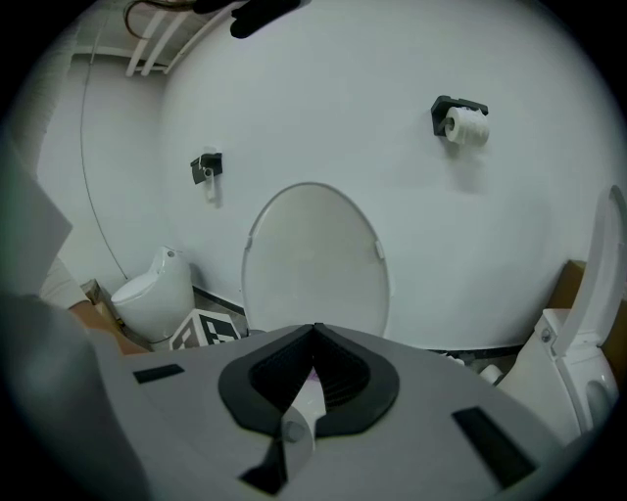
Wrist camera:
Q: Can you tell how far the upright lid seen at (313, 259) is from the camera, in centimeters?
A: ~29.2 centimeters
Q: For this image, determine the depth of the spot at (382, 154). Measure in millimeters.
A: ~397 millimeters
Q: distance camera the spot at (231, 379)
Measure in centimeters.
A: ~4.2 centimeters
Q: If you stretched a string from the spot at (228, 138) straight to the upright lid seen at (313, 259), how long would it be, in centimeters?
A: ~77.6 centimeters
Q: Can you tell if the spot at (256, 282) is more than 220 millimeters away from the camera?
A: Yes
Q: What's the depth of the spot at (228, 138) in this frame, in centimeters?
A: ~56.7 centimeters
